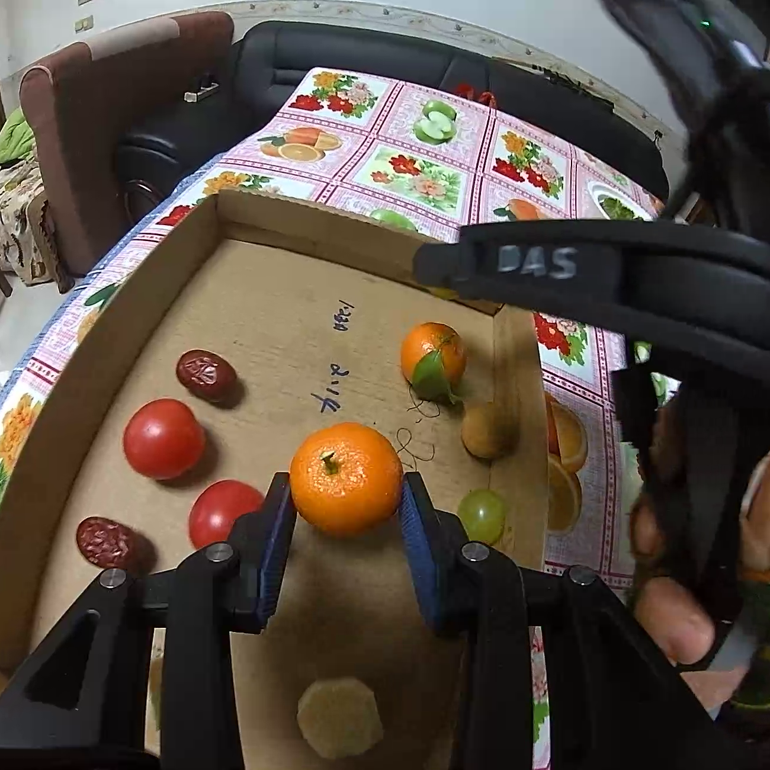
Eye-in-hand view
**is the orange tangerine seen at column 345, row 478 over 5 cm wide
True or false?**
False.

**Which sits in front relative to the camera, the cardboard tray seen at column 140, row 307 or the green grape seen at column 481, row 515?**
green grape

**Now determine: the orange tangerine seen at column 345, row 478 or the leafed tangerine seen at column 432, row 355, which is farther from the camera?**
leafed tangerine

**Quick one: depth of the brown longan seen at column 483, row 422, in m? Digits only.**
0.162

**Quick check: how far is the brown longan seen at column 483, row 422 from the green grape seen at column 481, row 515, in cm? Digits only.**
4.4

